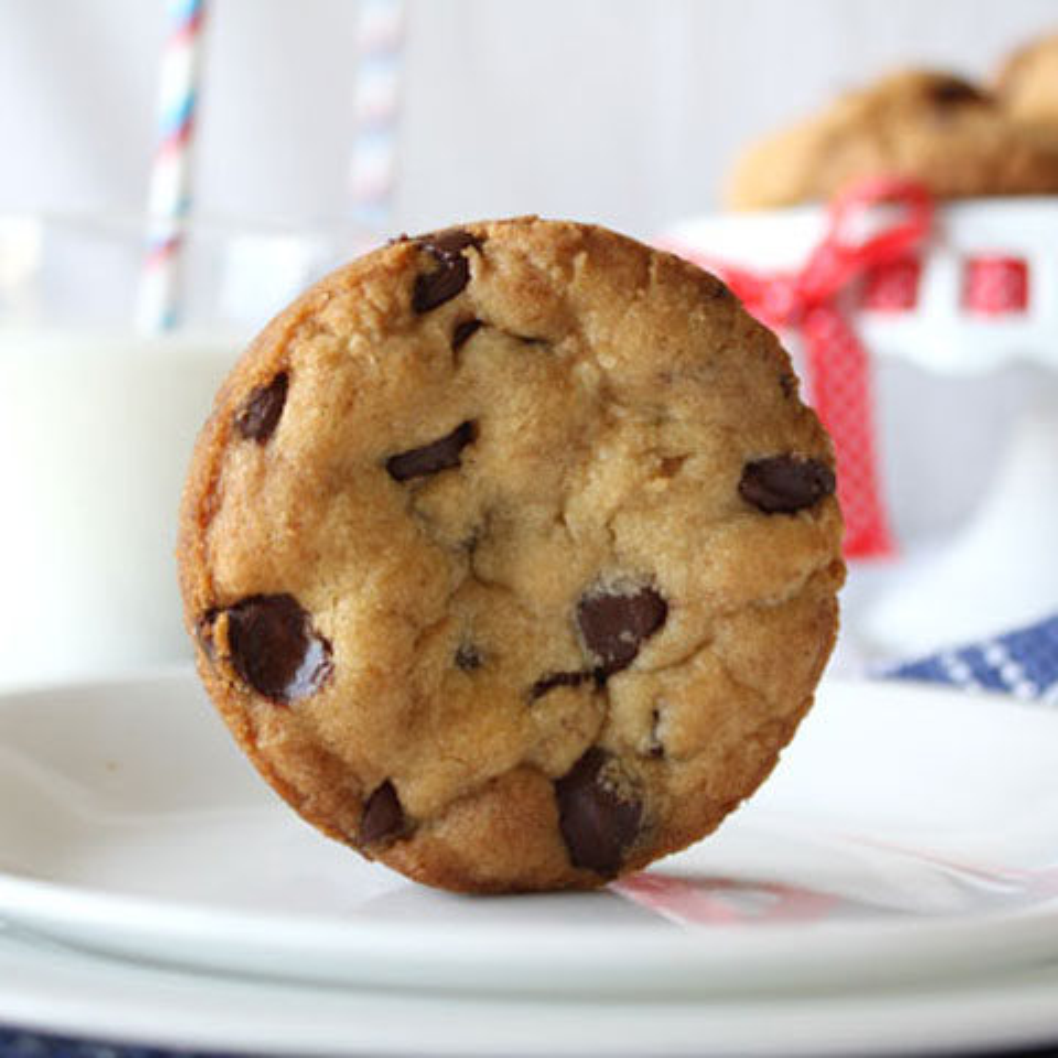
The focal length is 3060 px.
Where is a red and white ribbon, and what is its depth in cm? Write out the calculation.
Location: (838, 333)
Edge pixels: (834, 201), (851, 554)
Span in pixels = √((851 - 834)² + (554 - 201)²) = 353 px
True span ≈ 7.3 cm
Depth = focal length · true span / span in pixels = 3060 · 7.3 / 353 = 63.3 cm
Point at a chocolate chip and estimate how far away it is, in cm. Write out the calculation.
Location: (596, 816)
Edge pixels: (585, 754), (607, 876)
Span in pixels = √((607 - 585)² + (876 - 754)²) = 124 px
True span ≈ 1.3 cm
Depth = focal length · true span / span in pixels = 3060 · 1.3 / 124 = 32.1 cm
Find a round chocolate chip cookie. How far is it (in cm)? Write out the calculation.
Location: (510, 556)
Edge pixels: (483, 887), (543, 225)
Span in pixels = √((543 - 483)² + (887 - 225)²) = 665 px
True span ≈ 7.1 cm
Depth = focal length · true span / span in pixels = 3060 · 7.1 / 665 = 32.7 cm
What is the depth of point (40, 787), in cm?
36.7
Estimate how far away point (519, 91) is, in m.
0.836
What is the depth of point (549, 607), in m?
0.329
